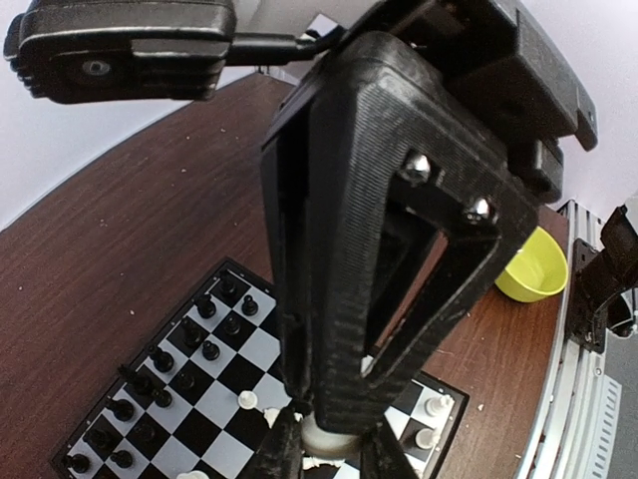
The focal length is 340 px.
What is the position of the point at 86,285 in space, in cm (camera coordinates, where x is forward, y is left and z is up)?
(31.6, 27.7, -4.2)

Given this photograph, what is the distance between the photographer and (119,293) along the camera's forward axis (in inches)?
12.48

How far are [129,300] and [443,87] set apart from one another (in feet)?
1.167

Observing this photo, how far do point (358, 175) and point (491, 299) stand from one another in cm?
36.8

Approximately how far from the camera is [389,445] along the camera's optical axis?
7.1 centimetres

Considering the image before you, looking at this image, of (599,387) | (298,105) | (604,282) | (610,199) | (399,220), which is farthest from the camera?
(610,199)

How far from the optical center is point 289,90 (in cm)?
62.2

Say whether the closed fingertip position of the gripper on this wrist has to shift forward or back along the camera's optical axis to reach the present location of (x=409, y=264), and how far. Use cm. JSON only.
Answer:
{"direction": "forward", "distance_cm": 1.8}

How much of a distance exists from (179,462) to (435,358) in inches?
10.08

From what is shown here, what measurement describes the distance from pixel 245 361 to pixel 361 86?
268 mm

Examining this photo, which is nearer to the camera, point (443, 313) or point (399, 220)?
point (443, 313)

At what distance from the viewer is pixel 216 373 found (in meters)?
0.268

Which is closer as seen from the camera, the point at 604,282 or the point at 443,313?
the point at 443,313

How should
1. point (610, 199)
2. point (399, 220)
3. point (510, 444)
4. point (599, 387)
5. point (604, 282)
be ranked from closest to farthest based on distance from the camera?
point (399, 220) < point (510, 444) < point (599, 387) < point (604, 282) < point (610, 199)

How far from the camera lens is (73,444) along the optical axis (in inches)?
7.95

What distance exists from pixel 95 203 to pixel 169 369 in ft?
0.935

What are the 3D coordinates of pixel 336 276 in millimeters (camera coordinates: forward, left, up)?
(67, -2, -5)

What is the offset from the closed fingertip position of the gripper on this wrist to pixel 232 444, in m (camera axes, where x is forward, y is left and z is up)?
(0.139, 0.078, -0.104)

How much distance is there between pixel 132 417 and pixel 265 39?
0.294m

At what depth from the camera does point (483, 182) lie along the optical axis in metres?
0.072

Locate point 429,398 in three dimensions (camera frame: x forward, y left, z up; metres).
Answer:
(0.273, -0.091, -0.134)

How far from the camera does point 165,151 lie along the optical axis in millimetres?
470

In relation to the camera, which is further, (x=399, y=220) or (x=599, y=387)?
(x=599, y=387)

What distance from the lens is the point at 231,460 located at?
0.224 m

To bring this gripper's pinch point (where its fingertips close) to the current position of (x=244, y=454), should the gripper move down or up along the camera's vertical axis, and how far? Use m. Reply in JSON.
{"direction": "down", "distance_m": 0.110}

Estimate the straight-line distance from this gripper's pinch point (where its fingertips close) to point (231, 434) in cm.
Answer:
19.1

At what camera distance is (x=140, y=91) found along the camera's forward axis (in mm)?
71
